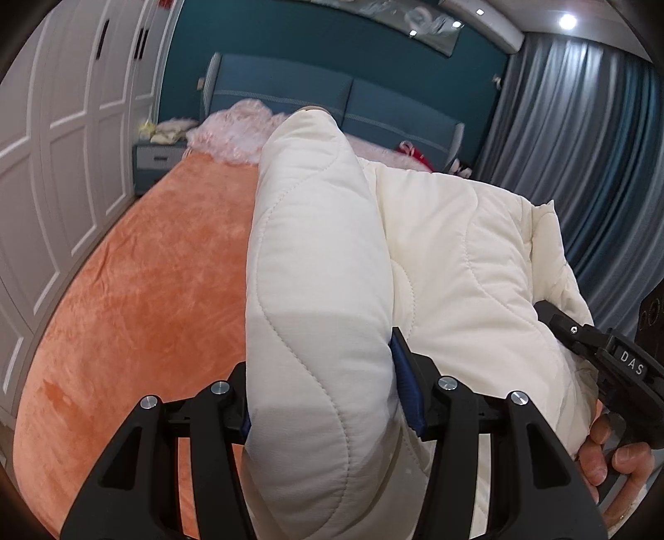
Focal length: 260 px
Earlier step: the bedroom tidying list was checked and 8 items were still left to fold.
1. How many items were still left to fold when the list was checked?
8 items
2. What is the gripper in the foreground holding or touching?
The gripper is holding a bulky white quilted piece of fabric.
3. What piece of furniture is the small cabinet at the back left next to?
The small cabinet is next to the bed.
4. Say the depth of the cream quilted coat at [328, 291]. [inches]
around 3.6 in
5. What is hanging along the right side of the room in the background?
A long grey-blue curtain is hanging there.
6. how far away is point [211, 109] from the camera in this shot
[inches]
around 48.8 in
